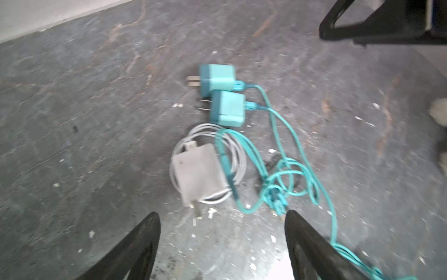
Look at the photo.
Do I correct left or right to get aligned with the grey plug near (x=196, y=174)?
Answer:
left
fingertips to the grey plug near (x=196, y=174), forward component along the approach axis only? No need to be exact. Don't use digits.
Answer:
seven centimetres
